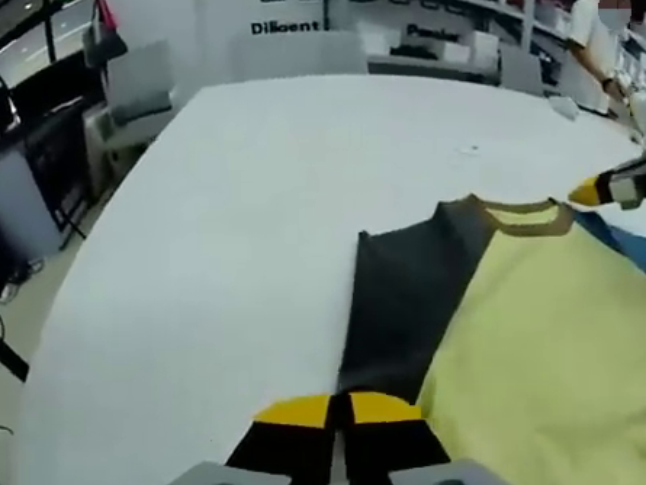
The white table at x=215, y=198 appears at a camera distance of 290 mm.
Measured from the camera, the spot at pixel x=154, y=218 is 269 mm away.
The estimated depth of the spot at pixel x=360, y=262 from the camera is 209 mm.
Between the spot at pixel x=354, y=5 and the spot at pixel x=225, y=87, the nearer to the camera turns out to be the spot at pixel x=225, y=87.
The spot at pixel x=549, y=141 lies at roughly 468 mm from the camera.
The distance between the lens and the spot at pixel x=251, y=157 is 359 mm.
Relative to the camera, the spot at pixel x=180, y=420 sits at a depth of 130 mm.
